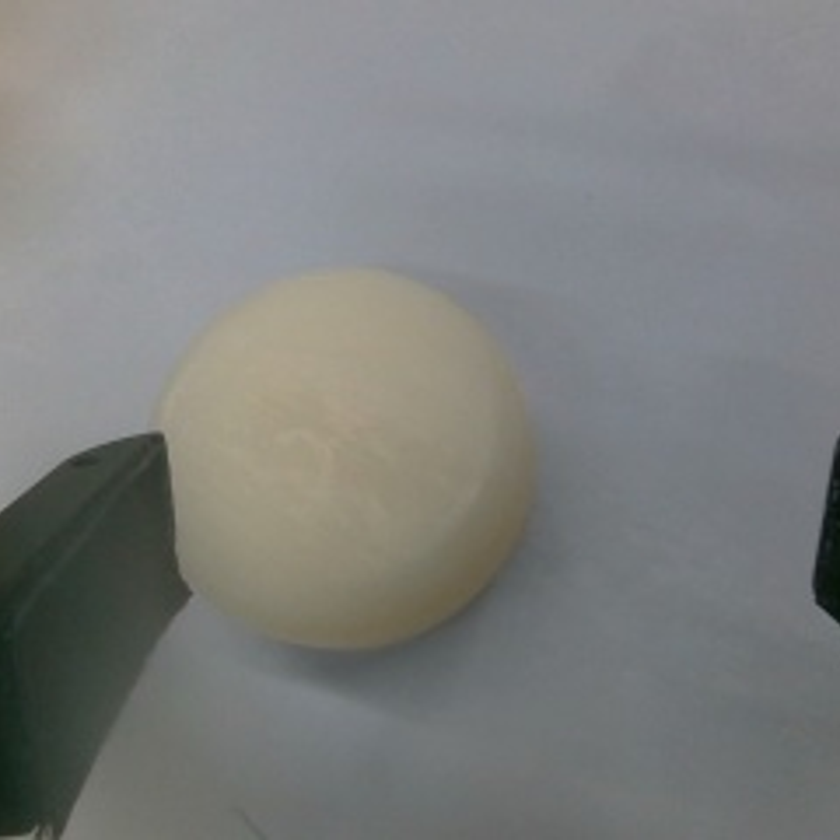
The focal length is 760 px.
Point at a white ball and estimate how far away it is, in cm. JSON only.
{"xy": [348, 425], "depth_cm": 12.5}
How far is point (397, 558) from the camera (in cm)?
11.9
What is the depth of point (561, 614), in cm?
14.6
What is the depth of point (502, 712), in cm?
14.2
